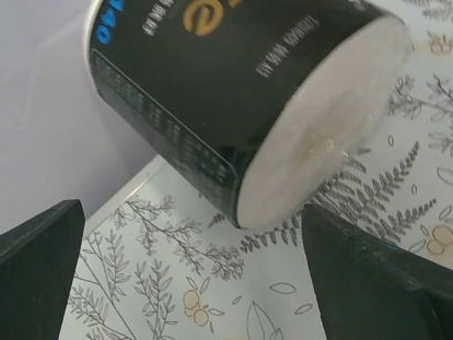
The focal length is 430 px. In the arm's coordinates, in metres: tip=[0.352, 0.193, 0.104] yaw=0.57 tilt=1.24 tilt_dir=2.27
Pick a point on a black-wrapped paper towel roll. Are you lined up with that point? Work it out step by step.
Black-wrapped paper towel roll: pixel (225, 71)
Spot straight below the gripper: (250, 246)
Gap right in the picture: about 0.019 m, after correcting for the viewing angle (in raw pixels, the point is left of the landing spot)
Gap up in the picture: about 0.043 m
Picture right, in the arm's axes = (cos(yaw), sin(yaw)) = (cos(0.57), sin(0.57)) = (0.842, 0.540)
Picture up, in the arm's axes = (-sin(yaw), cos(yaw)) = (-0.540, 0.842)
Move = gap right * picture right + gap up * picture up = 0.019 * (0.842, 0.540) + 0.043 * (-0.540, 0.842) = (-0.007, 0.046) m
New position = tip + move = (0.352, 0.193) + (-0.007, 0.046) = (0.345, 0.239) m
Length of the move = sqrt((-0.007)^2 + 0.046^2) = 0.047 m
Lined up (within 0.02 m)? 0.047 >= 0.02, so no
